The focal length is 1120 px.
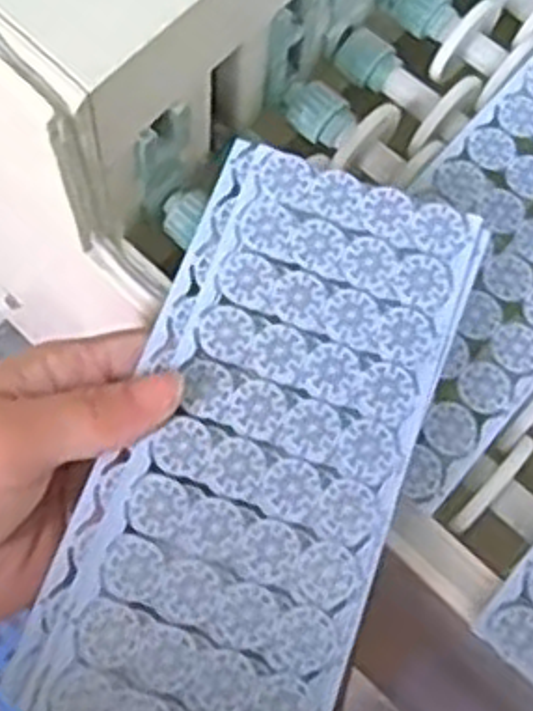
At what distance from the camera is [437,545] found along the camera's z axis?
1.272 ft

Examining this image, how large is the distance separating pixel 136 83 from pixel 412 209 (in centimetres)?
10.2

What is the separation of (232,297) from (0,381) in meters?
0.078

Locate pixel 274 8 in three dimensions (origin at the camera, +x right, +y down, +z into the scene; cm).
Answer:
(0.3, -12.3, 38.6)

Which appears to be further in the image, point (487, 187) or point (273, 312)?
point (487, 187)

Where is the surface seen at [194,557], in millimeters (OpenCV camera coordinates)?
(-22, 59, 344)

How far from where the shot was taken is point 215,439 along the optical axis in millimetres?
353

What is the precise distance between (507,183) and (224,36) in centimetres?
12.4

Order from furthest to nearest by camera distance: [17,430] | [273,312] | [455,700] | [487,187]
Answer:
[455,700] > [487,187] > [273,312] > [17,430]

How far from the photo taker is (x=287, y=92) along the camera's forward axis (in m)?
0.446

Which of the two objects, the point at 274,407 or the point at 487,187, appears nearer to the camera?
the point at 274,407

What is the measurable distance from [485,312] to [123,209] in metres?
0.136

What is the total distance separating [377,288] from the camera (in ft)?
1.208

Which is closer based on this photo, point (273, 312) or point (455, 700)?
point (273, 312)

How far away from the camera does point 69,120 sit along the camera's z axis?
0.328m

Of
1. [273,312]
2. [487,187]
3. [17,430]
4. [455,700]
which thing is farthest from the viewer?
[455,700]

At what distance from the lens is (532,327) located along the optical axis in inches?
15.84

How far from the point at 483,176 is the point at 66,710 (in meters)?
0.234

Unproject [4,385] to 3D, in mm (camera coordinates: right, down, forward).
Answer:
(-81, 9, 345)

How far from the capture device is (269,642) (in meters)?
0.338

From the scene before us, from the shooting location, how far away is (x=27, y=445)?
0.332m

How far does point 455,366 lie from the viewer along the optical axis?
0.396 metres

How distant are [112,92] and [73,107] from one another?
0.015 m
